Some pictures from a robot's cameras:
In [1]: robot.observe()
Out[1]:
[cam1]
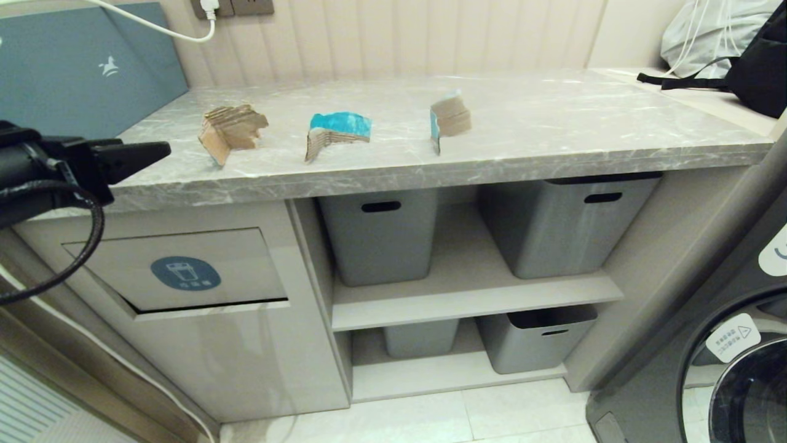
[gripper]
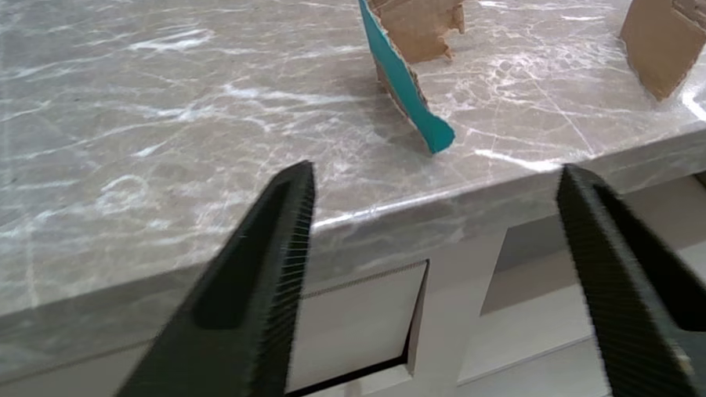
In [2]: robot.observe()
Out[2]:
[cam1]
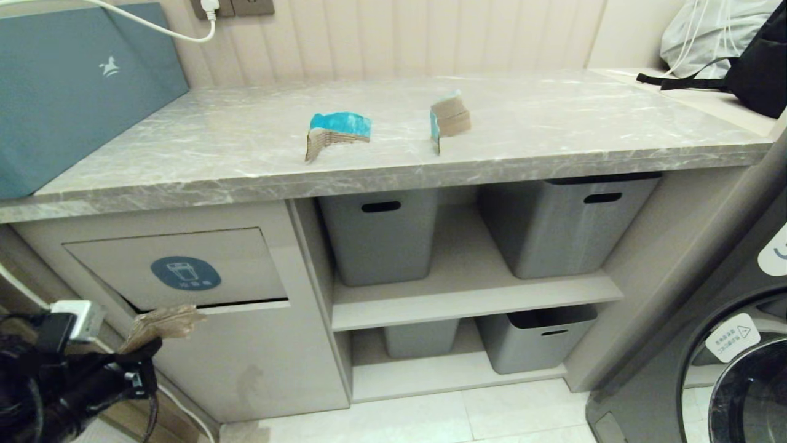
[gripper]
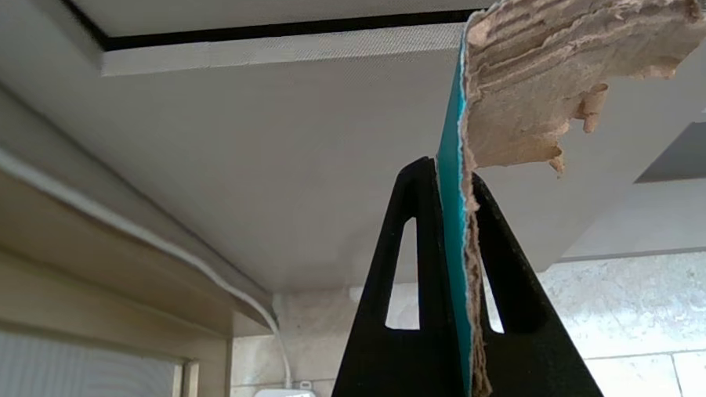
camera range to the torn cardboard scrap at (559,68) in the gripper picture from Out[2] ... 9.9 cm
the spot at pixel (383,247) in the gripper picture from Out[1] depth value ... 21.7 cm
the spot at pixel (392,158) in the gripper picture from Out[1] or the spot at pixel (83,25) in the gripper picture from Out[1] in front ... the spot at pixel (392,158) in the gripper picture from Out[1]
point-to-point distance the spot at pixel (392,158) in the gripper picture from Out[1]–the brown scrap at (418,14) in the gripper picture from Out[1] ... 7.1 cm
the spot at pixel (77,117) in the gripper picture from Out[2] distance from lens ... 32.0 cm
